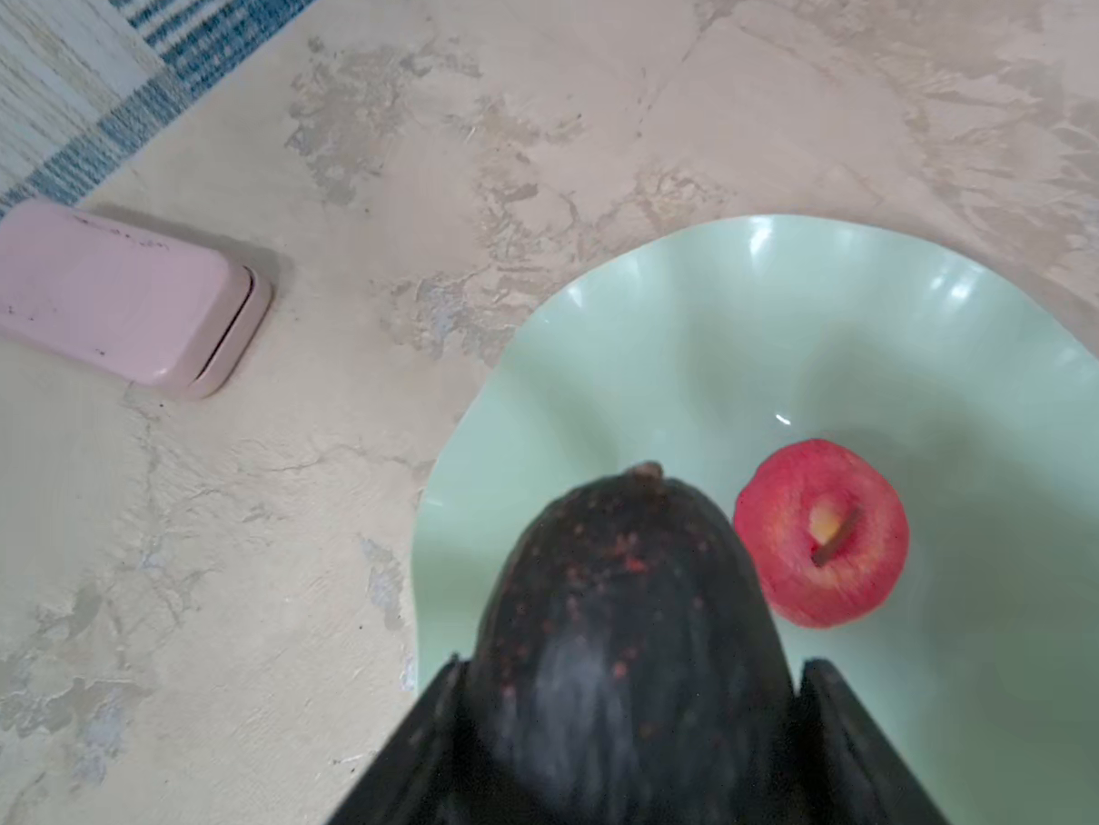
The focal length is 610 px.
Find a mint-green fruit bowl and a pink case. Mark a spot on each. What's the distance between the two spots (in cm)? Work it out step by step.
Mint-green fruit bowl: at (1042, 669), depth ≈ 18.3 cm
Pink case: at (97, 290), depth ≈ 30.4 cm
Offset in the image plane ≈ 40.6 cm
Depth offset = 30.4 - 18.3 = 12.1 cm
Distance = sqrt(offset in the image plane^2 + depth offset^2) = sqrt(40.6^2 + 12.1^2) = 42.4 cm
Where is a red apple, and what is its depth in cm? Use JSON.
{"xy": [818, 517], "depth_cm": 19.1}
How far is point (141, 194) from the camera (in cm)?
37.1
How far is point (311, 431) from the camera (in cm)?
28.9
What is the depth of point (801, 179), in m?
0.31
